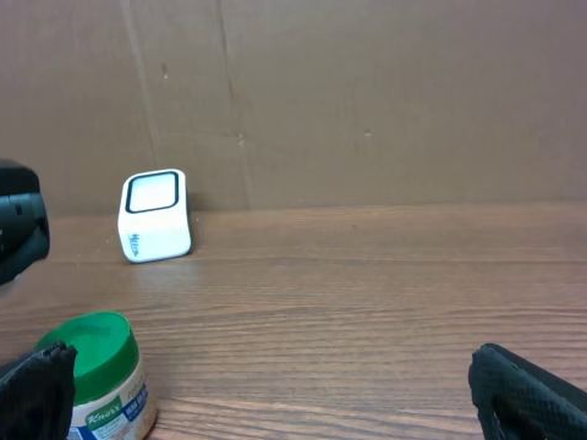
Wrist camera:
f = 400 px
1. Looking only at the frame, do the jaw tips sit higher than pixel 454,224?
no
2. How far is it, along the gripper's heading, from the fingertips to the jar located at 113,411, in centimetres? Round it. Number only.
11
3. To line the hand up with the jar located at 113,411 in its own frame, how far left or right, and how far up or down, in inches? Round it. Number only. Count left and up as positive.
4, -6
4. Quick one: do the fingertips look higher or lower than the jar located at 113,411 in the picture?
higher
